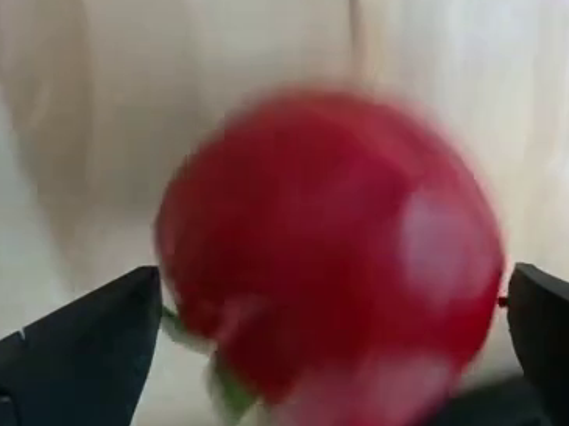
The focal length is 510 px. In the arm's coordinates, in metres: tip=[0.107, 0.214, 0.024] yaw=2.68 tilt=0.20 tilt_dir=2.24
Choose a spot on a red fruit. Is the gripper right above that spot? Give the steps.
Red fruit: at (328, 267)
Where the gripper would land: (347, 300)
Gap right in the image: about -0.009 m
Gap up in the image: about 0.020 m
Image right, in the arm's axes = (cos(yaw), sin(yaw)) = (cos(2.68), sin(2.68)) = (-0.895, 0.445)
Image up, in the arm's axes = (-sin(yaw), cos(yaw)) = (-0.445, -0.895)
Move = gap right * image right + gap up * image up = -0.009 * (-0.895, 0.445) + 0.020 * (-0.445, -0.895) = (-0.001, -0.022) m
New position = tip + move = (0.107, 0.214) + (-0.001, -0.022) = (0.106, 0.192) m
Distance to move = sqrt((-0.001)^2 + (-0.022)^2) = 0.022 m
Lined up (within 0.02 m)? 0.022 >= 0.02, so no
